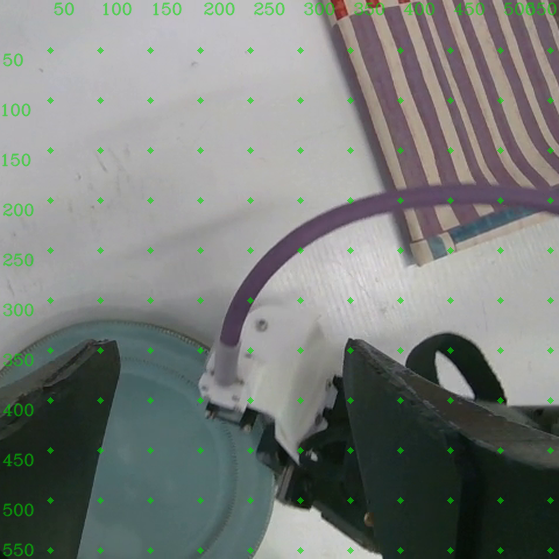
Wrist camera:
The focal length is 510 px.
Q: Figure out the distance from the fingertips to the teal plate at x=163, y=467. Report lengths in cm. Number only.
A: 25.8
